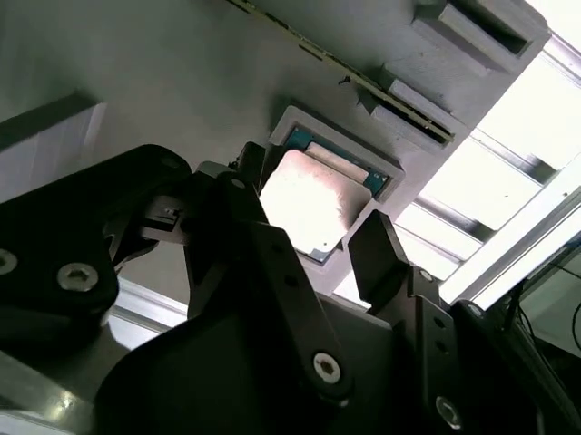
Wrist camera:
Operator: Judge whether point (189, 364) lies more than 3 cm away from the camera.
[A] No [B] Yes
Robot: B
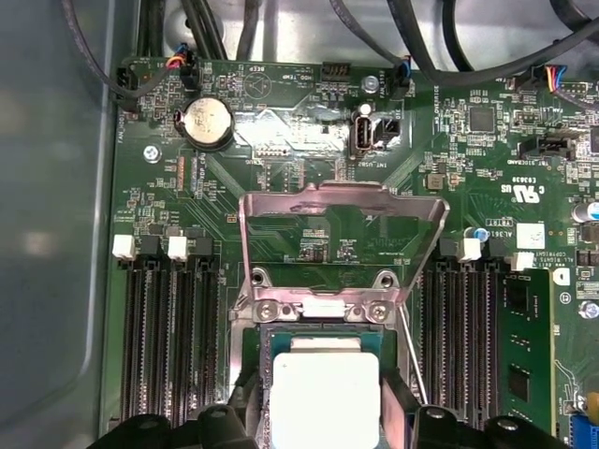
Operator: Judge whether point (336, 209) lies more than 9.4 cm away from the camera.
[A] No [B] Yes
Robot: B
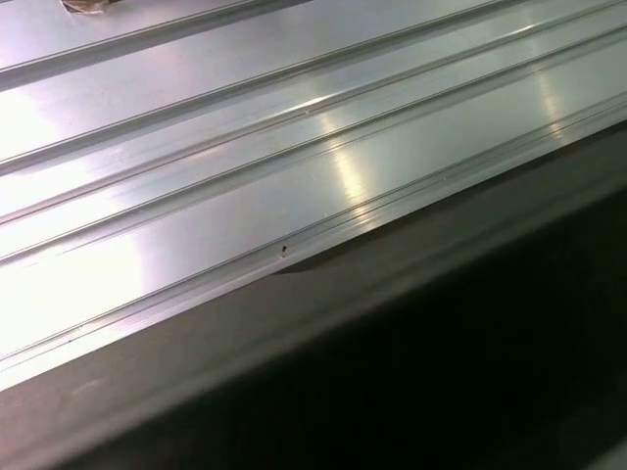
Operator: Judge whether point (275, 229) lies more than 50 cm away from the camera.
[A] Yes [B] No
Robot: B
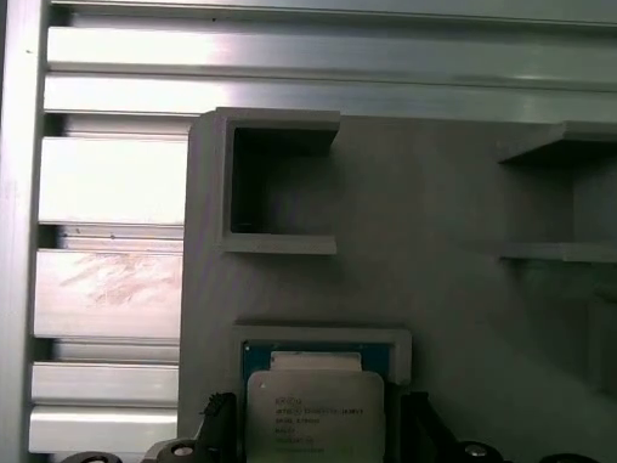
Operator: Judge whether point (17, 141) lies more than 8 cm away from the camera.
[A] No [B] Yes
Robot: B
